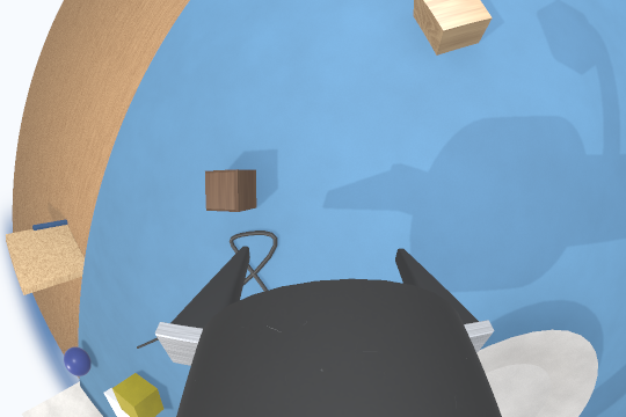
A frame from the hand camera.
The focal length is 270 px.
Q1. Aligning with the spot at (487, 58). Lateral correction? Vertical correction? Reply in plain English.
A1. Move 0.10 meters right and 0.10 meters up to align with the spot at (487, 58).

Q2. Along the approach direction, how far is the block seen at (231, 190) past the fingertips? Reply in plain English.
A2. Roughly 0.03 meters ahead of the tips.

Q3. What's the move from fingertips to the cube seen at (451, 22), per gripper axis? Reply in plain English.
A3. About 0.06 meters right, 0.11 meters up and 0.02 meters forward.

